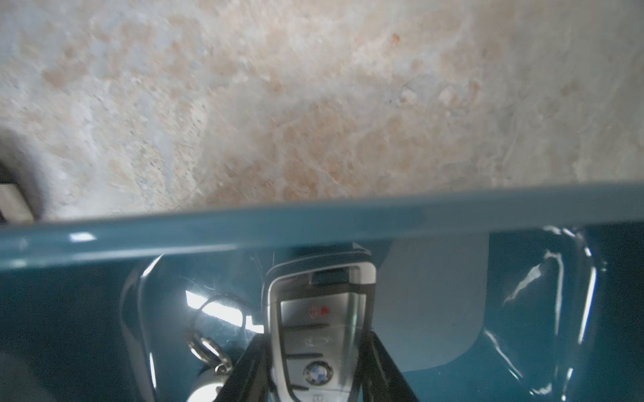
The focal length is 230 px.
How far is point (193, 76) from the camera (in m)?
0.09
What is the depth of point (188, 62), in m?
0.09
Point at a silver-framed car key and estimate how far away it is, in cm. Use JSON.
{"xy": [316, 373], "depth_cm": 7.4}
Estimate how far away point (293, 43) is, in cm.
9.2
